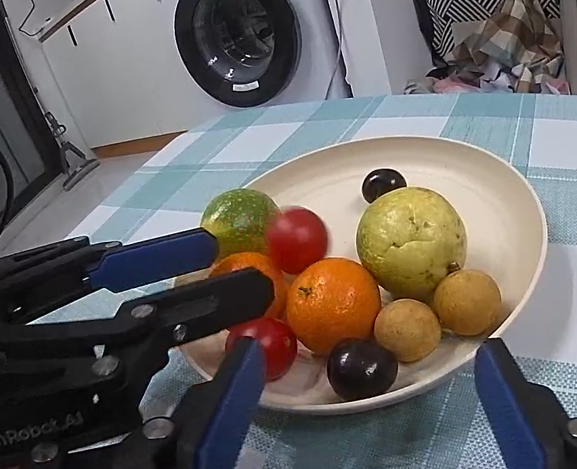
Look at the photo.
What is the Euclidean distance between the dark plum near (361, 369) and the spot at pixel (64, 433)? Tell me briefly.

Approximately 10.2 cm.

What is the Euclidean distance between the spot at pixel (296, 71) and the spot at pixel (516, 49)? Tell me briefly.

Approximately 72.4 cm.

What is the Euclidean distance between the spot at pixel (394, 185) and the spot at pixel (180, 316)? Tell me briefly.

Approximately 15.5 cm.

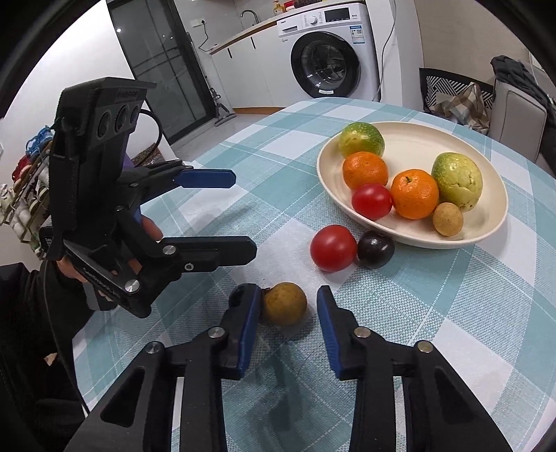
What is the Euclidean distance between the tablecloth near (434, 313) and the brown fruit near (284, 303)? Tell me briefly.

Approximately 9.8 cm.

What is the Euclidean distance between the spot at pixel (454, 276) and the spot at pixel (168, 120)? Tell me briefly.

Approximately 244.8 cm.

What is the Euclidean distance between the spot at pixel (202, 116) and the spot at pixel (284, 350)? Tell me briefly.

Approximately 248.7 cm.

